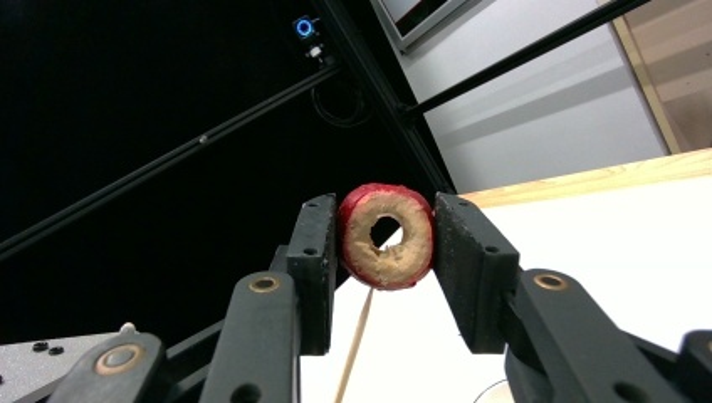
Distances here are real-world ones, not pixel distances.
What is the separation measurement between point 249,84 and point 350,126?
419mm

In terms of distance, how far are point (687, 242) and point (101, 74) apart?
4.341 feet

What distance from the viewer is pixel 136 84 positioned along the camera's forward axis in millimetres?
1100

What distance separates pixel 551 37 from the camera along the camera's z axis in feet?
3.227

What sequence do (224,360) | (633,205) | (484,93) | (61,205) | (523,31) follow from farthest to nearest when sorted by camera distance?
1. (484,93)
2. (523,31)
3. (61,205)
4. (633,205)
5. (224,360)

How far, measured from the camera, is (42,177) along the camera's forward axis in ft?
3.213

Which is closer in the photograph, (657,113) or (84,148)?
(84,148)

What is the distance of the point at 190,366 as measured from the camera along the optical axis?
0.198ft

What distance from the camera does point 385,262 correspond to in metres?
0.098

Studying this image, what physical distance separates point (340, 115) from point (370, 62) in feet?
0.756

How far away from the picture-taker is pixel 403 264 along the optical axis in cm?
9.8

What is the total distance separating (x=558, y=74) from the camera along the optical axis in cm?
132.6

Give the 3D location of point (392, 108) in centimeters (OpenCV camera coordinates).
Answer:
(14.4, -36.2, 142.7)

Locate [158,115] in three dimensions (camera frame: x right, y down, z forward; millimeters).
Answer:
(-610, -267, 1126)

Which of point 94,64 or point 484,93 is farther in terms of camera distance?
point 484,93

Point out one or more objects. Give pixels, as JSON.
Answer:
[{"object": "ring-shaped fruit slice", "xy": [387, 235]}]

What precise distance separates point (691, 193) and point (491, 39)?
4.085ft

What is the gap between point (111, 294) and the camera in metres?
1.043
